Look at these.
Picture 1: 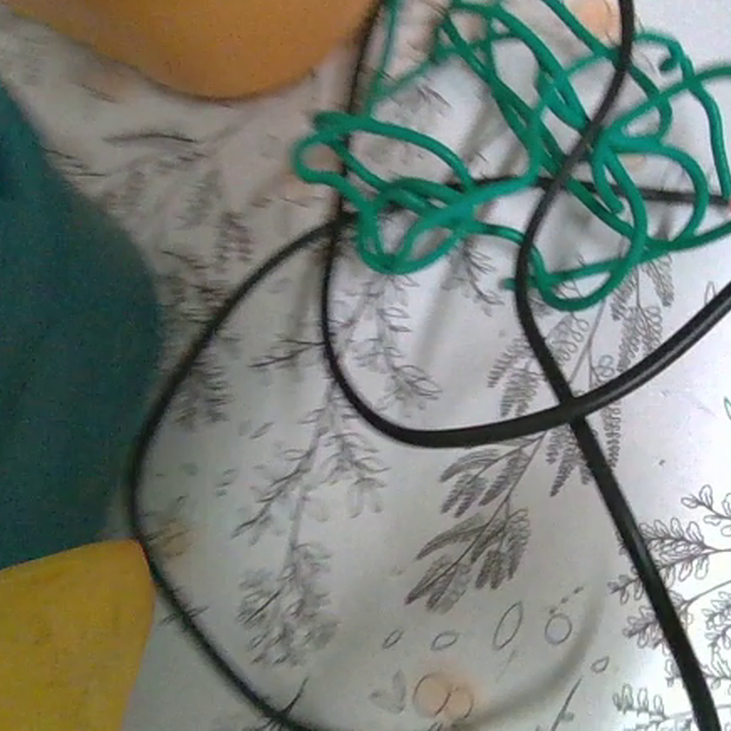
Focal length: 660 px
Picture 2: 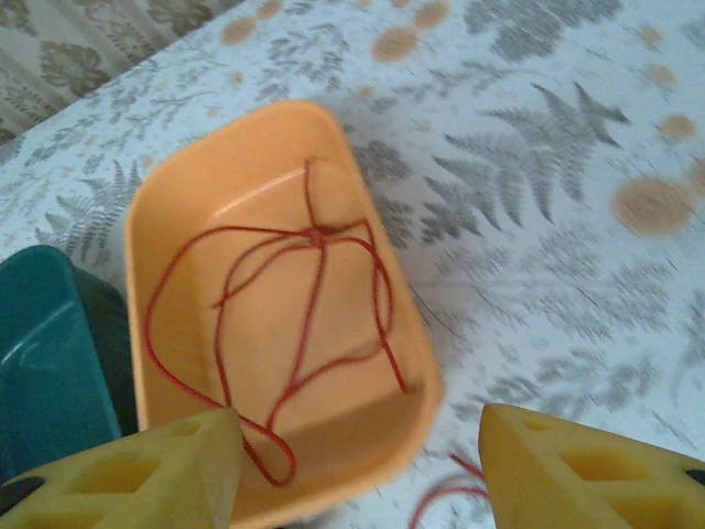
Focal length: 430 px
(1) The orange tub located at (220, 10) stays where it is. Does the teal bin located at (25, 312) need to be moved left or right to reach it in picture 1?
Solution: Right.
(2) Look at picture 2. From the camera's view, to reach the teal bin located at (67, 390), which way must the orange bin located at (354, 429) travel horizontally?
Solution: Left.
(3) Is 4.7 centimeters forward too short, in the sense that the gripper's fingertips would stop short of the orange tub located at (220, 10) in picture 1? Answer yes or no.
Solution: Yes.
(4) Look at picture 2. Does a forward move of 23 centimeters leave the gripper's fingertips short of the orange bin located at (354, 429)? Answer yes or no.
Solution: No.
